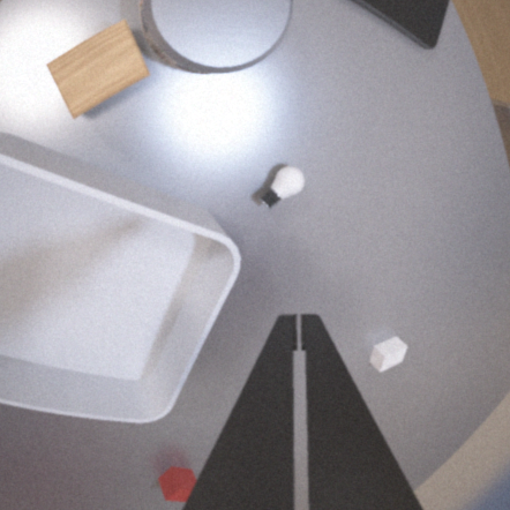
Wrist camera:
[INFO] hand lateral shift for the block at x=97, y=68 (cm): left: 9.8
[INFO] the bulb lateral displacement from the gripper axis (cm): left: 0.9
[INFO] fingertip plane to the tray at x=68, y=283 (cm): 5.4
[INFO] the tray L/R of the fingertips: left
